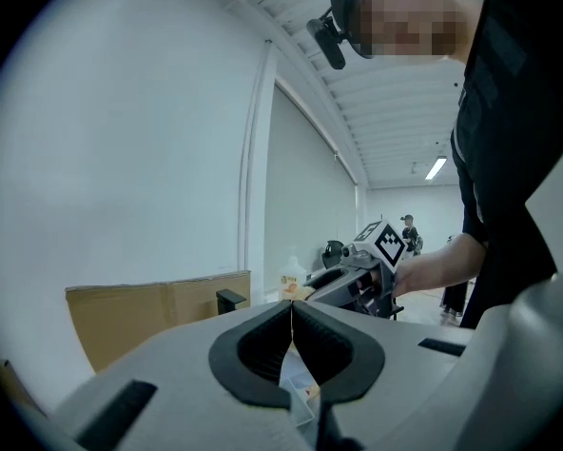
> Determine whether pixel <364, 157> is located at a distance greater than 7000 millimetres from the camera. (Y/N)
N
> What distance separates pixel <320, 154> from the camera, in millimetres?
2048 millimetres
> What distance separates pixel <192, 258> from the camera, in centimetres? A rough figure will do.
43 centimetres
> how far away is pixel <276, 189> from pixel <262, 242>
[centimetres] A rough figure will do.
69 centimetres
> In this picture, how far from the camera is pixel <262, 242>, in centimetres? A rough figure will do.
64 centimetres
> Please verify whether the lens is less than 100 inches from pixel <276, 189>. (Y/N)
Y
